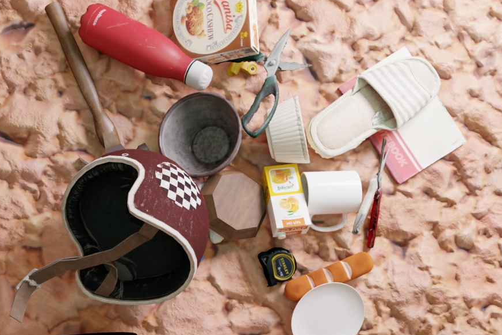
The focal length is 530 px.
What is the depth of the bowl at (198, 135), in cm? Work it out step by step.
Opposite edges: (199, 91), (199, 177)
Real size parallel to the image plane ≈ 14.5 cm
Size in the image = 177 - 91 = 86 px
Distance = focal length * real size / size in the image = 530 * 14.5 / 86 = 89.4 cm
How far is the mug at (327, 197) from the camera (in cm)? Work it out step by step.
Opposite edges: (305, 198), (362, 198)
Real size parallel to the image plane ≈ 9.9 cm
Size in the image = 362 - 305 = 57 px
Distance = focal length * real size / size in the image = 530 * 9.9 / 57 = 92.1 cm
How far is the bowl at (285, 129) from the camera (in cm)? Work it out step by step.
Opposite edges: (289, 98), (302, 163)
Real size parallel to the image plane ≈ 11.3 cm
Size in the image = sqrt((302 - 289)^2 + (163 - 98)^2) = 66 px
Distance = focal length * real size / size in the image = 530 * 11.3 / 66 = 90.7 cm
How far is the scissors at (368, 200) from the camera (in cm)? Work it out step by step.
Opposite edges: (386, 138), (366, 246)
Real size parallel to the image plane ≈ 18.9 cm
Size in the image = sqrt((386 - 366)^2 + (246 - 138)^2) = 110 px
Distance = focal length * real size / size in the image = 530 * 18.9 / 110 = 91.1 cm
